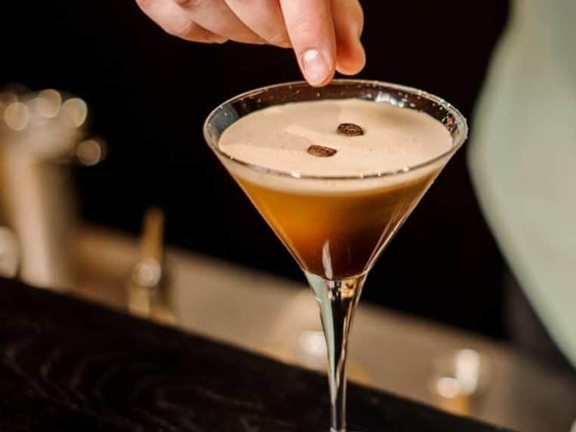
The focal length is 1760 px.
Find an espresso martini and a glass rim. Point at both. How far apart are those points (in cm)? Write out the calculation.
Espresso martini: pixel (334, 175), depth ≈ 66.0 cm
Glass rim: pixel (340, 83), depth ≈ 74.8 cm
Difference across the image ≈ 4.0 cm
Depth difference = 74.8 − 66.0 = 8.8 cm
Total distance = √(difference across the image² + depth difference²) = √(4.0² + 8.8²) = 9.7 cm
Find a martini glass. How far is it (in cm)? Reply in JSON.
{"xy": [337, 284], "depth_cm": 73.1}
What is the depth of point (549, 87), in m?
1.159
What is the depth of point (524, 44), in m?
1.170
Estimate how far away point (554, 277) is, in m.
1.202
